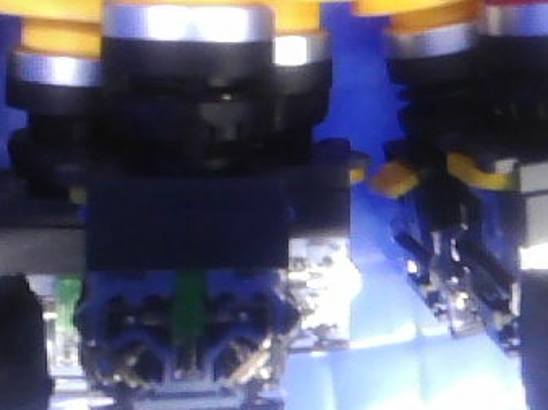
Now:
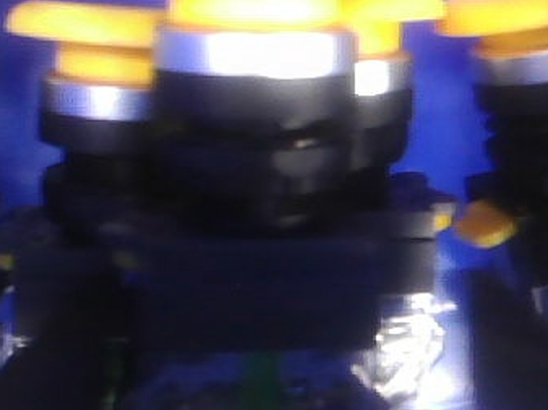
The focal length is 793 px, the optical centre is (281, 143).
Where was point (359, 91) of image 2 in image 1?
[280, 61]
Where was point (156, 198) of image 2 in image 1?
[107, 151]
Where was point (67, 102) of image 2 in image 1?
[30, 71]
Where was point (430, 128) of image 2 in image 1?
[353, 101]
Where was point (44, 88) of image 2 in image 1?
[11, 59]
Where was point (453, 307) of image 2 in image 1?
[376, 259]
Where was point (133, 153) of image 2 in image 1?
[89, 115]
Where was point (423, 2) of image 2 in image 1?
out of view
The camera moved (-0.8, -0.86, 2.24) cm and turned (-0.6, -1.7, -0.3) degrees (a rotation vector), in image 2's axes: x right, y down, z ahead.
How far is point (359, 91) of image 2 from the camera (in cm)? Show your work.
Same point in image 1: (280, 61)
Lens distortion: small
Corrected for the turn = (280, 61) rotated by (0.6, 1.7, 0.3) degrees = (304, 53)
Disparity in x = 304 - 359 = -55 px
Pixels from centre = 304 - 281 = 23 px
Depth = (focal length * move right - pixels from centre * move ahead) / disparity = (793 * (-0.8) - 23 * 2.24) / (-55) = (-634.4 - 51.52) / (-55) = -685.92 / (-55) = 12.5 cm
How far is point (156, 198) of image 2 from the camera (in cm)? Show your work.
Same point in image 1: (107, 151)
Lens distortion: small
Corrected for the turn = (107, 151) rotated by (0.6, 1.7, 0.3) degrees = (131, 142)
Disparity in y = 142 - 198 = -56 px
Pixels from centre = 142 - 143 = -1 px
Depth = (focal length * move down - pixels from centre * move ahead) / disparity = (793 * (-0.86) - (-1) * 2.24) / (-56) = (-681.98 - (-2.24)) / (-56) = -679.74 / (-56) = 12.1 cm
